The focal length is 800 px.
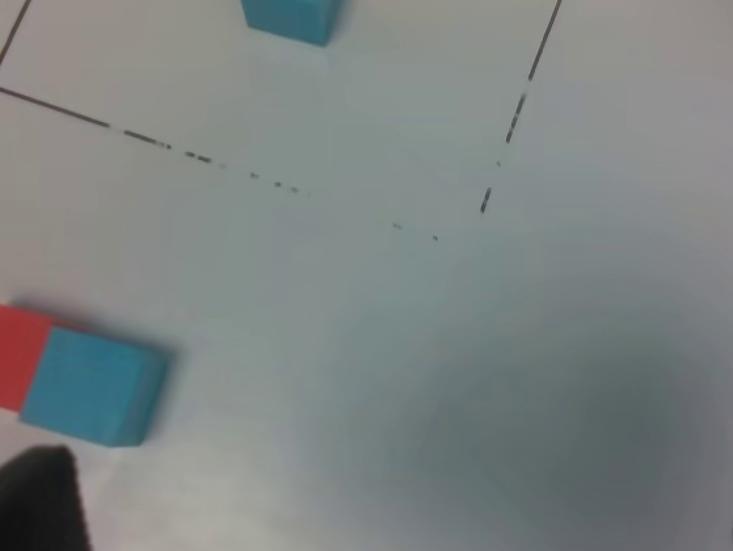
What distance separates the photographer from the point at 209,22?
41.8cm

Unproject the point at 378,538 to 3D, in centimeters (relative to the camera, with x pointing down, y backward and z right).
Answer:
(11.9, -36.4, 0.5)

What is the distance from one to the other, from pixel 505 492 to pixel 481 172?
0.16m

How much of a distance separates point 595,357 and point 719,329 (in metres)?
0.06

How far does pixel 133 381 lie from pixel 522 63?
0.827ft

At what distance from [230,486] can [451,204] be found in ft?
0.56

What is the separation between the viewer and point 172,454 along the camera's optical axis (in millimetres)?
368

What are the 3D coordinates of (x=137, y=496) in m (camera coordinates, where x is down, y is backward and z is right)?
(0.099, -0.364, -0.103)

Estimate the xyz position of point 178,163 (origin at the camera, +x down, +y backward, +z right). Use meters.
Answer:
(-0.056, -0.401, -0.093)

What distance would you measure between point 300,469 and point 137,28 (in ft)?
0.78

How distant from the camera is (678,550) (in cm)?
36.7

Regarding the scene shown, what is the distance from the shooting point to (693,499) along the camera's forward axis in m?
0.37

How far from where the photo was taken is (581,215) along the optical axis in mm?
403

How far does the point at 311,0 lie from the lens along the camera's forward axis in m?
0.38

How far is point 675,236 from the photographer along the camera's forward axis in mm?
402

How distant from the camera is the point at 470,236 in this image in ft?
1.31

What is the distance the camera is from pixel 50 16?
0.42 metres

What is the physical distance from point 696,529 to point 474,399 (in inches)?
4.59
